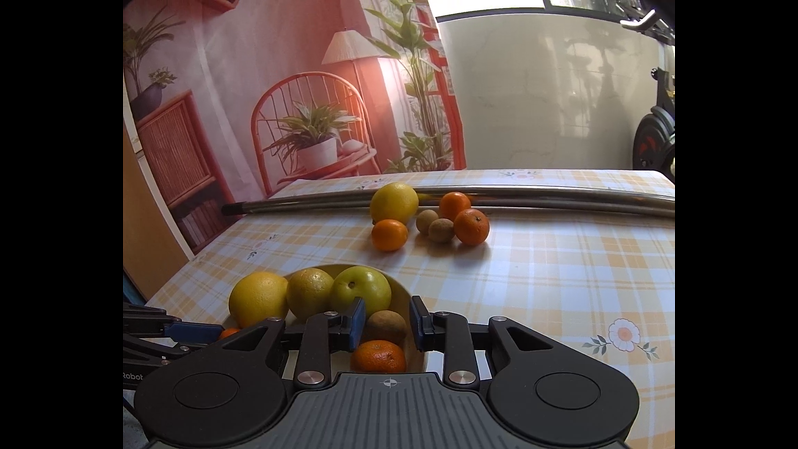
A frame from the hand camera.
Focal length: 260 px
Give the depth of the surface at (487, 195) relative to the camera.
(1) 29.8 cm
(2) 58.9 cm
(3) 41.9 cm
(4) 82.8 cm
1
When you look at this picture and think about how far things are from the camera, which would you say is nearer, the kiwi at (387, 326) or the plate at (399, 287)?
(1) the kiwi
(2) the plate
1
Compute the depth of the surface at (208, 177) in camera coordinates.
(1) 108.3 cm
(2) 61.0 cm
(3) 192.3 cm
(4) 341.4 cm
2
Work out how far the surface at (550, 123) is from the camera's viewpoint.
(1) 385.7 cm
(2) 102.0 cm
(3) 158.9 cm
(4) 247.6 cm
2
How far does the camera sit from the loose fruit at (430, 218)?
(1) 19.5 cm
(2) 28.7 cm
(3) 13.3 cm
2
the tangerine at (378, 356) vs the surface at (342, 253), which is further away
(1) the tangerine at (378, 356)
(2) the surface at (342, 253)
2
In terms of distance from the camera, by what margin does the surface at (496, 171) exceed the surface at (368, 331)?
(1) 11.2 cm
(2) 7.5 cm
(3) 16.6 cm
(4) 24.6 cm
4
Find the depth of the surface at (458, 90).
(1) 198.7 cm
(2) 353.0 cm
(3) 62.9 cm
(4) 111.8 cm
4
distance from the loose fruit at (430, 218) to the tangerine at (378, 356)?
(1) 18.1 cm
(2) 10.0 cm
1
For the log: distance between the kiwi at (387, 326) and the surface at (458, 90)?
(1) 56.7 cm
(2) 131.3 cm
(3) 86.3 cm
2
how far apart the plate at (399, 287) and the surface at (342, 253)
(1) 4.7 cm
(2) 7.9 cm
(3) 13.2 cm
3
